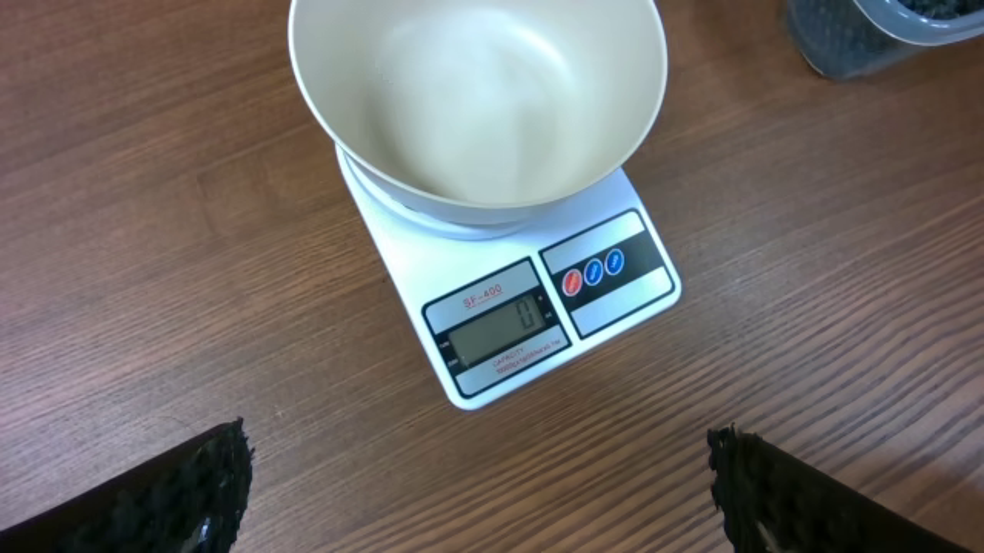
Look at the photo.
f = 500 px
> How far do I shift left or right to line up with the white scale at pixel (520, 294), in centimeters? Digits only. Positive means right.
+1.6
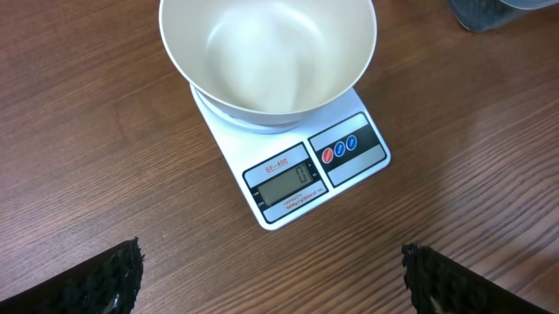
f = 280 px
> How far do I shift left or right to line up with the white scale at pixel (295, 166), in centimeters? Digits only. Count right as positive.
+1.6
